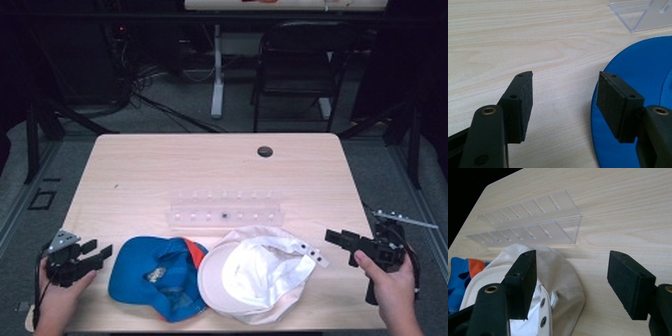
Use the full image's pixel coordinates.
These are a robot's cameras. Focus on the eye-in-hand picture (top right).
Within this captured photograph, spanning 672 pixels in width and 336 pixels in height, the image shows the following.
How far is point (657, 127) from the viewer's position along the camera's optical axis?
62 mm

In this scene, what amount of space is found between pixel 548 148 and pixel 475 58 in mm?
114

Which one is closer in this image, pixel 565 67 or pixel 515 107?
pixel 515 107

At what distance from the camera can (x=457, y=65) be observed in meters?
0.152

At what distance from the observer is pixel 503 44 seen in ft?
0.573

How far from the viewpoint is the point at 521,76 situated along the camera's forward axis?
9.9 centimetres

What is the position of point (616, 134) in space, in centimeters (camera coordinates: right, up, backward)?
(2.9, -2.6, -8.4)

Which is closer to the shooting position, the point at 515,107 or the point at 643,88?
the point at 515,107

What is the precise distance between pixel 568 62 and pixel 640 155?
120mm

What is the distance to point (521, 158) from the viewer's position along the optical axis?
4.65 inches

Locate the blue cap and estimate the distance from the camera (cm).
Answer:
(659, 80), 14.9 cm

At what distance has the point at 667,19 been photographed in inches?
8.72

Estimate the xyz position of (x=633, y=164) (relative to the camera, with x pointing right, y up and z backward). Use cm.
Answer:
(5.1, -5.6, -11.2)

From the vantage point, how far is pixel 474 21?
18.7cm

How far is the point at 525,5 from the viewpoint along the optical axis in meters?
0.218

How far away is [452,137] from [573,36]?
167 millimetres

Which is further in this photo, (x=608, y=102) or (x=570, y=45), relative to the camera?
(x=570, y=45)

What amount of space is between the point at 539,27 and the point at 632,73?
0.121 metres
